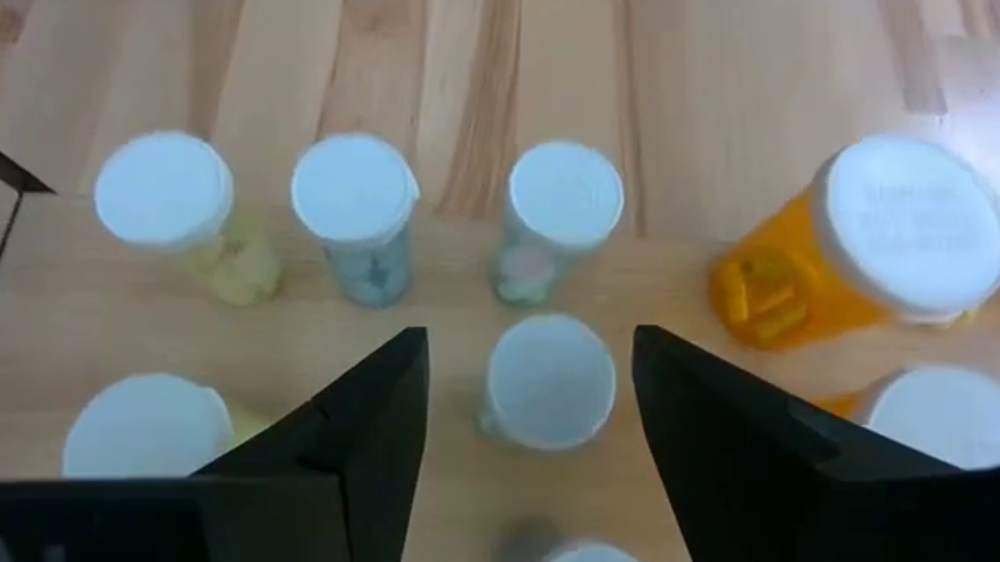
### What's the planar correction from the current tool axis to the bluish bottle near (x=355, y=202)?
The in-plane displacement from the gripper axis to the bluish bottle near (x=355, y=202) amounts to 3.9 centimeters left and 2.4 centimeters up.

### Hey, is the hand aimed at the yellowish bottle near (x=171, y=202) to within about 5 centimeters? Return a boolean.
false

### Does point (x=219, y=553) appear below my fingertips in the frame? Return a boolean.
True.

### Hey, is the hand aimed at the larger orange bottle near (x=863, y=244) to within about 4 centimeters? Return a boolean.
false

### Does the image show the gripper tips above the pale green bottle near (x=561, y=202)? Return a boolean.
False.

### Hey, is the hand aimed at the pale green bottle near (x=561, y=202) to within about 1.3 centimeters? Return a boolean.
false

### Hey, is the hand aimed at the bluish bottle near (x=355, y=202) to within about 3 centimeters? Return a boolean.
false

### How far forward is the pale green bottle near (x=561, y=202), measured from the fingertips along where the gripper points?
That'd be 2.8 centimeters.

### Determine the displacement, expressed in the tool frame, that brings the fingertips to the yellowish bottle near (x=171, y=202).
Shift 7.6 centimeters left, 2.5 centimeters up and 1.9 centimeters forward.

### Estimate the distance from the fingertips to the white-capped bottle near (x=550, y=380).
I'd put it at 0.7 centimeters.

